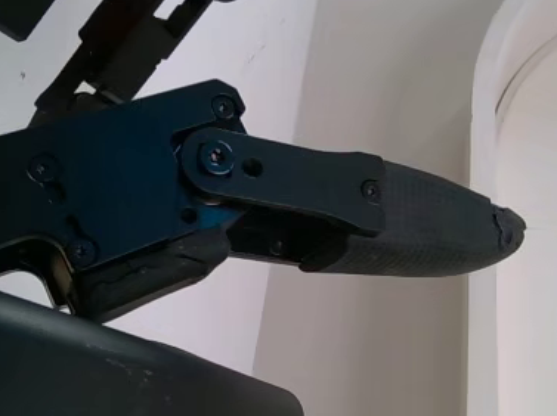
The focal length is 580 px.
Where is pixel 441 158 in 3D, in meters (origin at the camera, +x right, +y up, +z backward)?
(0.224, 0.067, -0.821)

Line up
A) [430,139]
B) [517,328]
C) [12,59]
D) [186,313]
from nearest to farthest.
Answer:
[12,59]
[186,313]
[517,328]
[430,139]

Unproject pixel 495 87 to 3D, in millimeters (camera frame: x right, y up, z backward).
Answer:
(280, 154, -773)

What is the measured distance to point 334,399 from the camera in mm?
687

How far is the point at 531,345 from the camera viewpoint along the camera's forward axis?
0.673 meters

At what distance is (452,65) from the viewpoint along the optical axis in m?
0.883

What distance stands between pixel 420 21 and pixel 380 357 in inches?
20.88

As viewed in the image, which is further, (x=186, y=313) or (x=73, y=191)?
(x=186, y=313)

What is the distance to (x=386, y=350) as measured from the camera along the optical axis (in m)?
0.696

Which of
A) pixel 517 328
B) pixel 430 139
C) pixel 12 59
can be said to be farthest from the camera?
pixel 430 139

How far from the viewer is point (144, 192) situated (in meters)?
0.086

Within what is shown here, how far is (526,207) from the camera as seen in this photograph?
0.759 metres

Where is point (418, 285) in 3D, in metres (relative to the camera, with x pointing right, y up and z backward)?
(0.172, -0.096, -0.718)

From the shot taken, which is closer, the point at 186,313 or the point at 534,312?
the point at 186,313

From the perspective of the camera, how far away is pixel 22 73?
0.296 meters

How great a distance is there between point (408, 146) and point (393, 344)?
0.291m

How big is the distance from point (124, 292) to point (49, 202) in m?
0.017

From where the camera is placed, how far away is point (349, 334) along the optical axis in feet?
2.343

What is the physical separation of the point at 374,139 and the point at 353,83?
103mm

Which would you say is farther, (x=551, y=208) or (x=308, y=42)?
(x=308, y=42)

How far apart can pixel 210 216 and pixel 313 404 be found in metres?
0.647

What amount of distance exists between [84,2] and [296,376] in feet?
1.665

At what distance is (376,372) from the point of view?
27.13 inches
